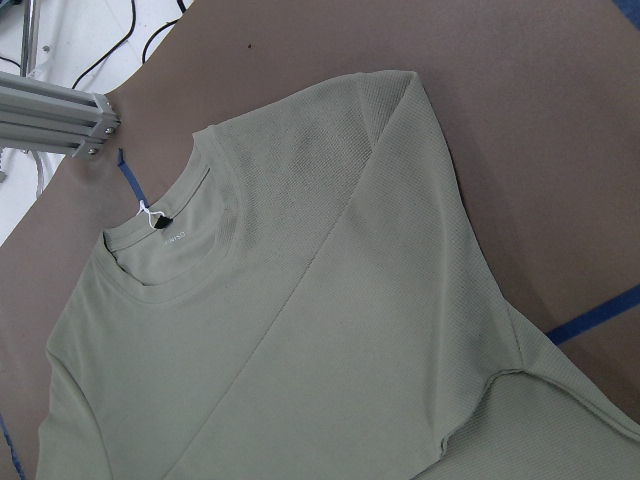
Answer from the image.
The distance between the lens and the spot at (x=295, y=335) is 38.9 centimeters.
The vector from the spot at (x=284, y=392) to the spot at (x=552, y=136) has a length of 28.5 centimeters.
A string stretched from the spot at (x=335, y=120) to the spot at (x=612, y=137) would measure 18.9 centimeters.
Measured in 3D, the distance from the spot at (x=295, y=335) to the spot at (x=440, y=318) is 13.0 centimeters.
